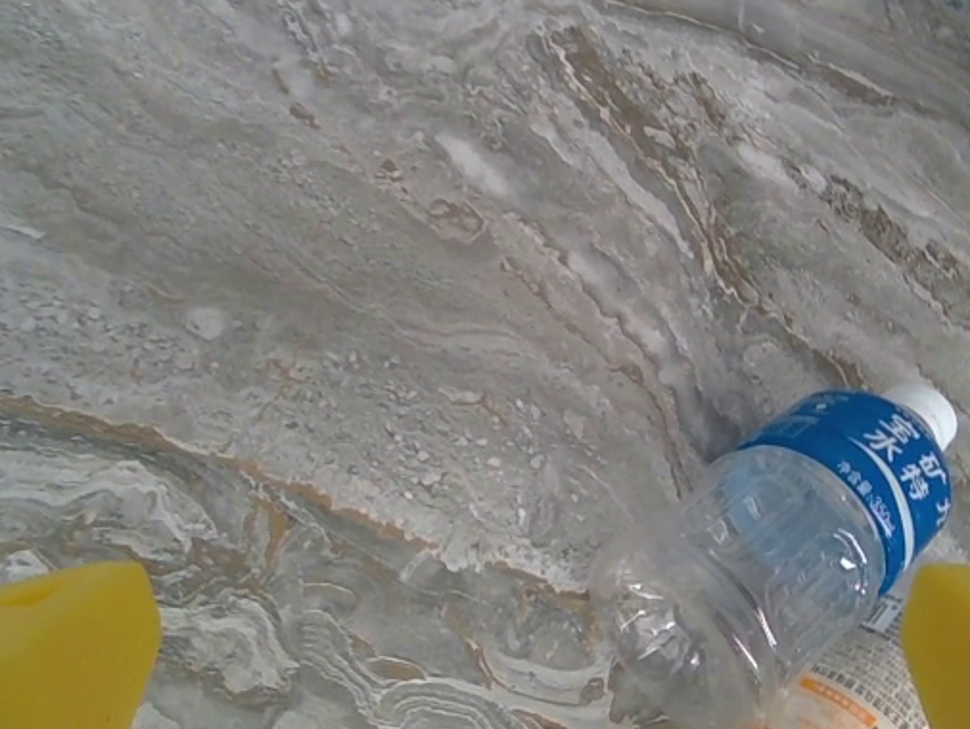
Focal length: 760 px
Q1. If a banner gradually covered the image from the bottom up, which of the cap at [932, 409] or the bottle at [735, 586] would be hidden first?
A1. The bottle

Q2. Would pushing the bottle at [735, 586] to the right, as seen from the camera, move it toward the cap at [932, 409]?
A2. Yes

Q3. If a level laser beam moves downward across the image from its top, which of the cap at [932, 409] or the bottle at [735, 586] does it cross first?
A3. The cap

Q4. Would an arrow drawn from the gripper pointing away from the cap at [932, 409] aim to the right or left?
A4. Left

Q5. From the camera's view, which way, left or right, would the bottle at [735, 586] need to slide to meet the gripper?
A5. Left

